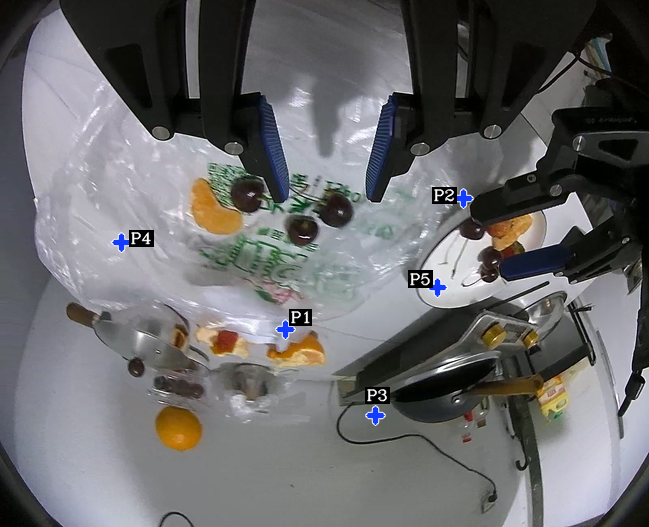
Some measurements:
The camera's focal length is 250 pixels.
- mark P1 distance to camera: 19.5 cm
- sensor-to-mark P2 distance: 21.4 cm
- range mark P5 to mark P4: 38.9 cm
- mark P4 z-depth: 20.6 cm
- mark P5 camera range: 30.3 cm
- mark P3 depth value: 61.7 cm
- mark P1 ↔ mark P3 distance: 60.0 cm
